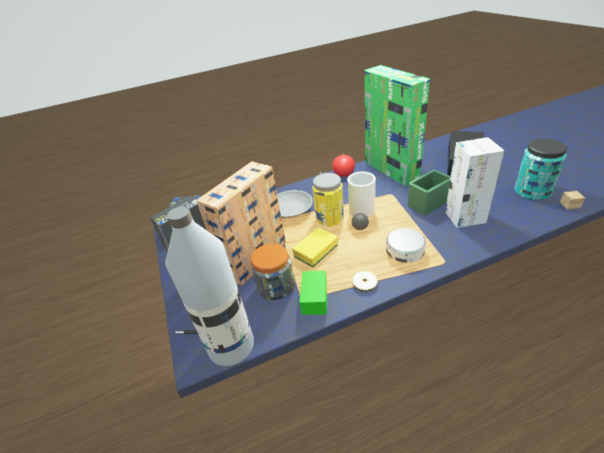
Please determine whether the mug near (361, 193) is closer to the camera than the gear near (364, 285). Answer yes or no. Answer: no
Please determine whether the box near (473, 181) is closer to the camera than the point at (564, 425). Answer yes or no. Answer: yes
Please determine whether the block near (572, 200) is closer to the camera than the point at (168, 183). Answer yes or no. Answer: yes
